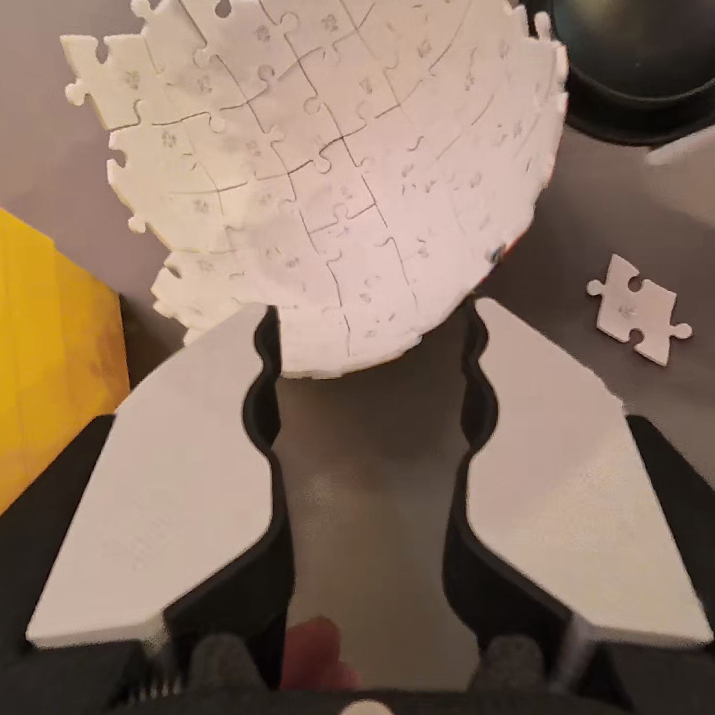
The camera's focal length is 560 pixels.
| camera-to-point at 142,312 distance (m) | 0.22 |
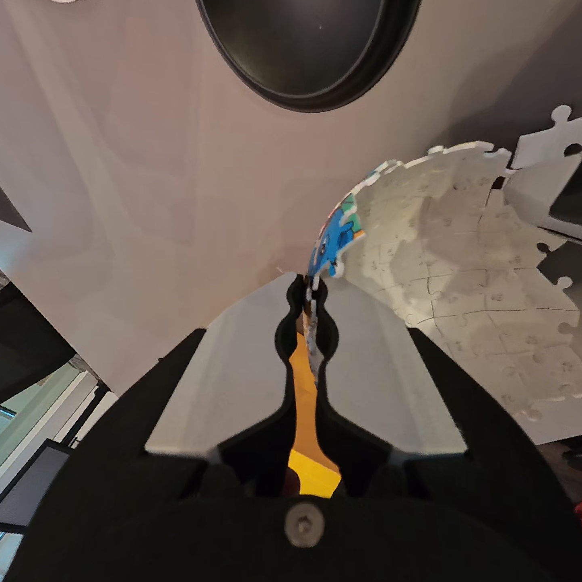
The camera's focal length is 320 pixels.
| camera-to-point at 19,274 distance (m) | 0.50 |
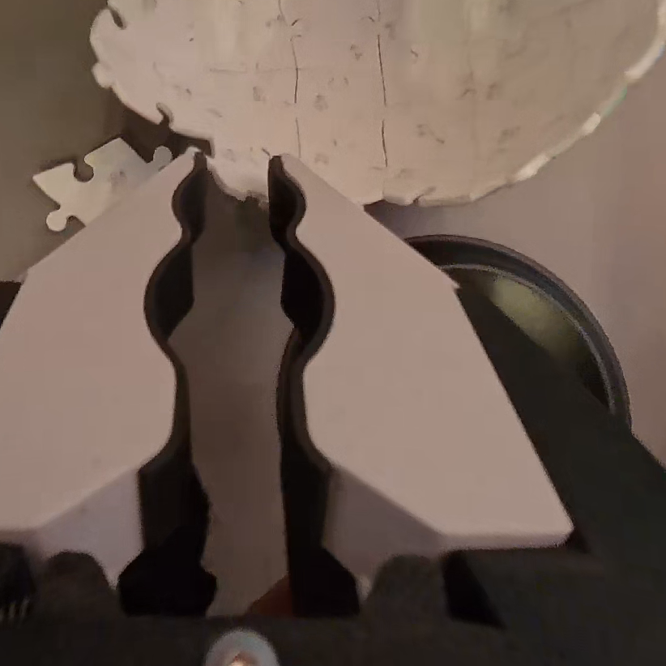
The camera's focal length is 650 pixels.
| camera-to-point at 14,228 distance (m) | 0.17 |
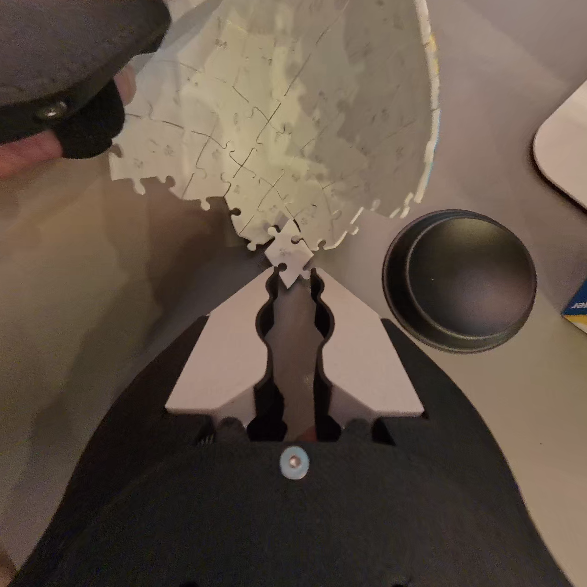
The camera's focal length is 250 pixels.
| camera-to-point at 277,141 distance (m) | 0.14 |
